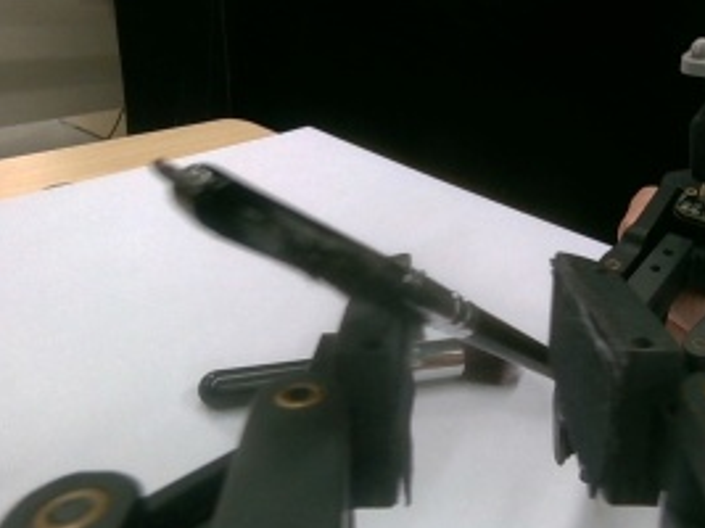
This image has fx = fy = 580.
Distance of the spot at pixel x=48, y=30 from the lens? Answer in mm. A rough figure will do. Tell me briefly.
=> It's about 1545mm away.
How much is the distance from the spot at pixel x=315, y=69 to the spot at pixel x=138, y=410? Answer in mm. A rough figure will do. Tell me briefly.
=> About 1116mm apart.
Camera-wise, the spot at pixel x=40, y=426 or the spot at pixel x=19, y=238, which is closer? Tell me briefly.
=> The spot at pixel x=40, y=426 is closer.
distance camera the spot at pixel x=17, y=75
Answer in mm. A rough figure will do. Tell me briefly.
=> The camera is 1537mm from the spot at pixel x=17, y=75.
